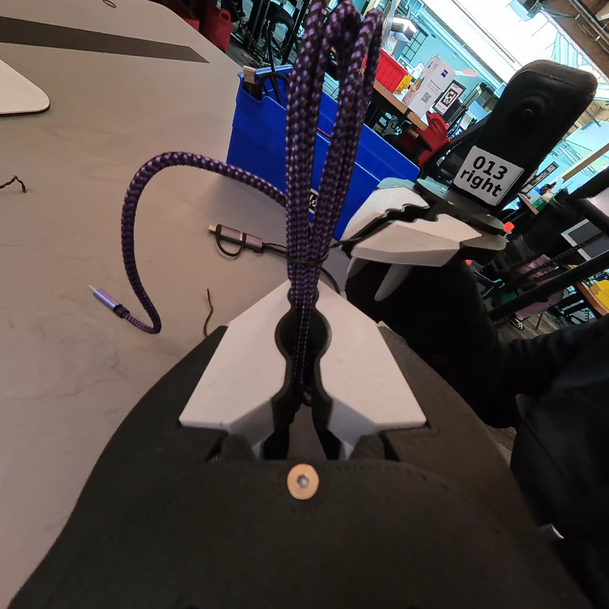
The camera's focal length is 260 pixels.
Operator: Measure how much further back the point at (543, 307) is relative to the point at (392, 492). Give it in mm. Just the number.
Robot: 2164
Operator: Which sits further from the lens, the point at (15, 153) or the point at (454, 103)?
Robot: point at (454, 103)
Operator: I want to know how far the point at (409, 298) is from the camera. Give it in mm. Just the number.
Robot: 226
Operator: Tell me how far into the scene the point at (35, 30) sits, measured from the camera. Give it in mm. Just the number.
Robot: 302
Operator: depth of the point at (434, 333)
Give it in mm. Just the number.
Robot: 258
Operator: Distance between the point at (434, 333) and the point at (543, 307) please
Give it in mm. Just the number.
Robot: 2750
